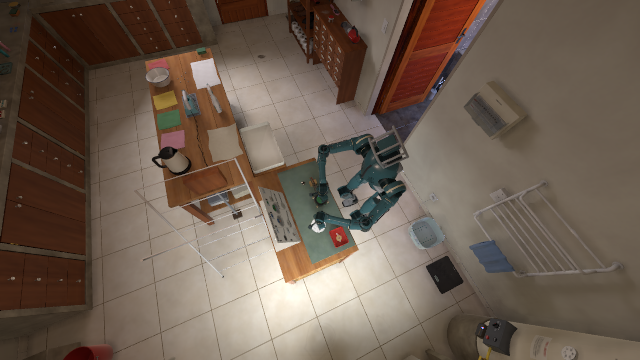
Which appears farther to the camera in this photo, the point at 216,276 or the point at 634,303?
the point at 216,276

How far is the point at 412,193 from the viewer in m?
2.87

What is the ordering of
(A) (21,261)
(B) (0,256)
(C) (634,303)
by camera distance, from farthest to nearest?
(A) (21,261) → (B) (0,256) → (C) (634,303)

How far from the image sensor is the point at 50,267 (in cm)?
194.3

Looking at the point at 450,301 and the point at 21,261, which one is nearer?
the point at 21,261

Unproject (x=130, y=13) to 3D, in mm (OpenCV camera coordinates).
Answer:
(-2571, -2259, 3104)

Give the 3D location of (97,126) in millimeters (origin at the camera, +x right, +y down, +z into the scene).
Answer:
(-2965, -713, 3049)

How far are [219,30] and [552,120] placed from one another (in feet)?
15.50

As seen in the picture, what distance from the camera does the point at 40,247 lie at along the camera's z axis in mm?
1910

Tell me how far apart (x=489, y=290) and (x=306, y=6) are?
154.87 inches

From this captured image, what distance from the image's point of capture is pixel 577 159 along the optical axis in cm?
128.0

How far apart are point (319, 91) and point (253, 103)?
1.01m

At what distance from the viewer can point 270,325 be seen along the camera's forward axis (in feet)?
7.20

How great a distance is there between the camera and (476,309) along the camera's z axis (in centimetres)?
234.8

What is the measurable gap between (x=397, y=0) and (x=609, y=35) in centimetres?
155.7

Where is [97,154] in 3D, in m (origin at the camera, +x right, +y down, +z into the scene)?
(-2.793, -0.320, 2.872)

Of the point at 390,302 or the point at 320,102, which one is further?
the point at 320,102

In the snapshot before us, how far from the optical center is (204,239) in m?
2.50

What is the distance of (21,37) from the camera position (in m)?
2.49

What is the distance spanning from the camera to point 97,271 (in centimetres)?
231.1

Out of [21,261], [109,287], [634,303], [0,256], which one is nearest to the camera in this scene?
[634,303]

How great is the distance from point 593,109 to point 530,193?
2.024 feet

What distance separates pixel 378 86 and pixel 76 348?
3.86 m
